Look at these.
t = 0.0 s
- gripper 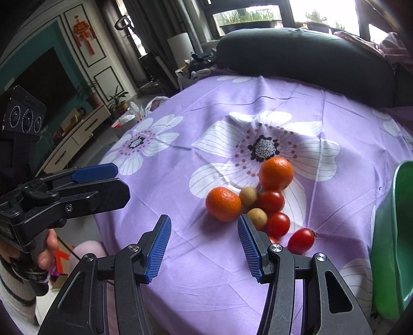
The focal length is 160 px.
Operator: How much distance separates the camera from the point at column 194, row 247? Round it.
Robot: I'd say 16 centimetres.
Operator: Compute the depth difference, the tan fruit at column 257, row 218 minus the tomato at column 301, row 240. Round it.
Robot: About 3 centimetres.
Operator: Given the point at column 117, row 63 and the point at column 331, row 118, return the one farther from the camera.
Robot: Probably the point at column 117, row 63.
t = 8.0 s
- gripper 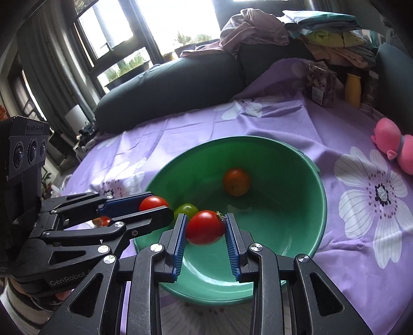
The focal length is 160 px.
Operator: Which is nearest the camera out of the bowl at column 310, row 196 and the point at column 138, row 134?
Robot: That's the bowl at column 310, row 196.
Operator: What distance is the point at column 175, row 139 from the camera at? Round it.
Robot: Approximately 42 centimetres.
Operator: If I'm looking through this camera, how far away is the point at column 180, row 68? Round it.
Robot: Maybe 49 centimetres.
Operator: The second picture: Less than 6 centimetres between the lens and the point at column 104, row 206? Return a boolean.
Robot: False
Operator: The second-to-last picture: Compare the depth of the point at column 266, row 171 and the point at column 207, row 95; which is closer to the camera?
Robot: That's the point at column 266, row 171.
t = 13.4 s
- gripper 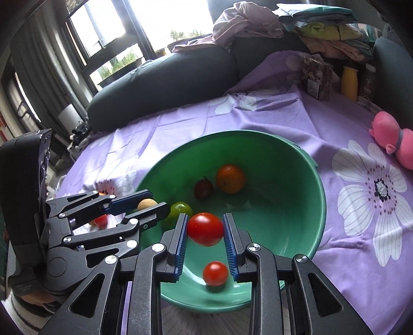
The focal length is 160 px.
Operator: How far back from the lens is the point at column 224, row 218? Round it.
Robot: 11 centimetres.
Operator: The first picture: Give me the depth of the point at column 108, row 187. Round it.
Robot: It's about 8 centimetres away.
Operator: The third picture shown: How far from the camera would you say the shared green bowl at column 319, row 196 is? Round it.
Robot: Roughly 11 centimetres from the viewpoint.
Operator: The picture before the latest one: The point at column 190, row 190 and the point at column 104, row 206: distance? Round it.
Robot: About 14 centimetres.
